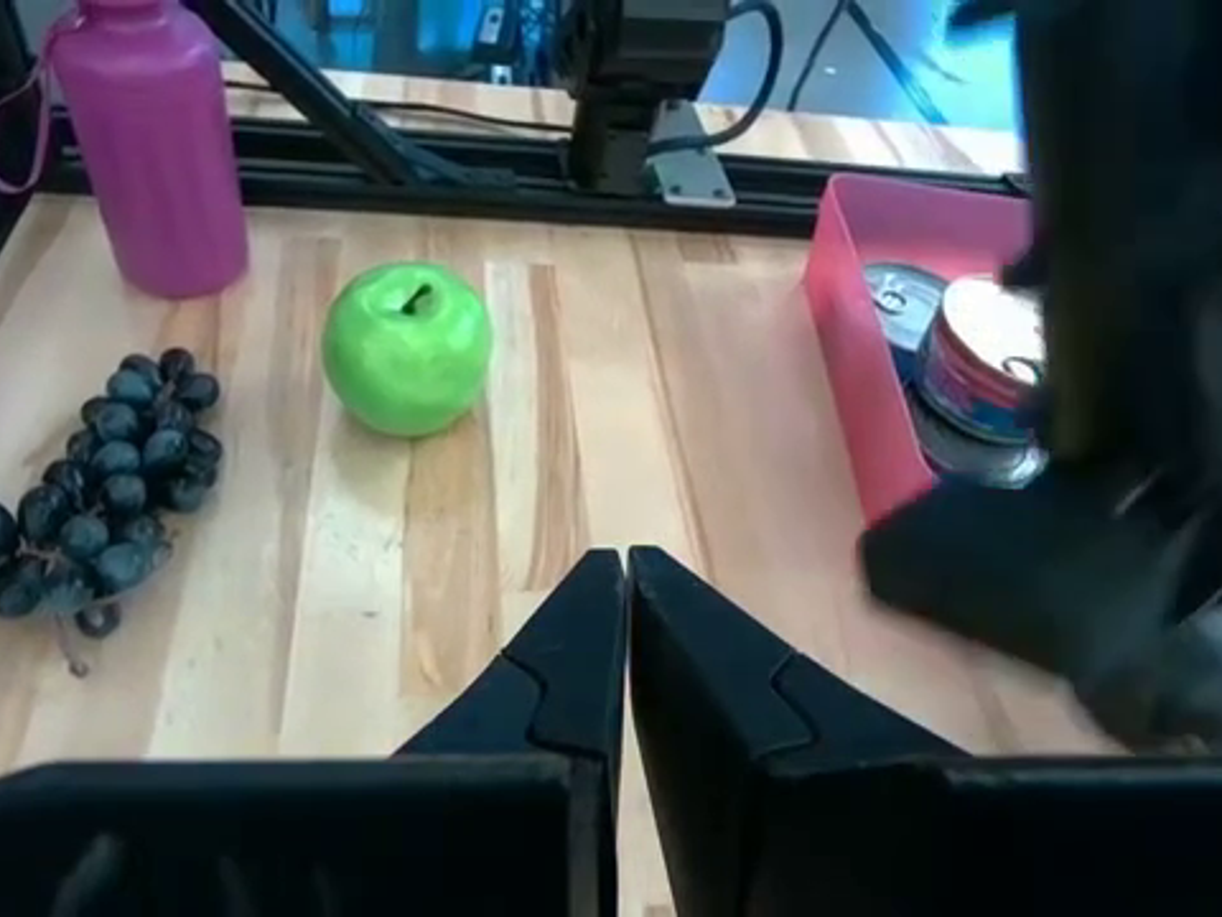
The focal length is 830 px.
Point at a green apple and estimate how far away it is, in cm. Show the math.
Location: (408, 322)
Edge pixels: (408, 263), (408, 436)
Size in the image = 436 - 263 = 173 px
Real size ≈ 8.1 cm
Distance from the camera = focal length × real size / size in the image = 830 × 8.1 / 173 = 38.9 cm
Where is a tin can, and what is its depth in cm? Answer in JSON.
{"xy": [981, 370], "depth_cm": 39.8}
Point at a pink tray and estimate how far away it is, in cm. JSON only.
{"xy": [948, 230], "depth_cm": 54.4}
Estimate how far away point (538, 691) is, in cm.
6.8
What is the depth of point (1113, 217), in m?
0.187
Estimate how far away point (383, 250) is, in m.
0.509
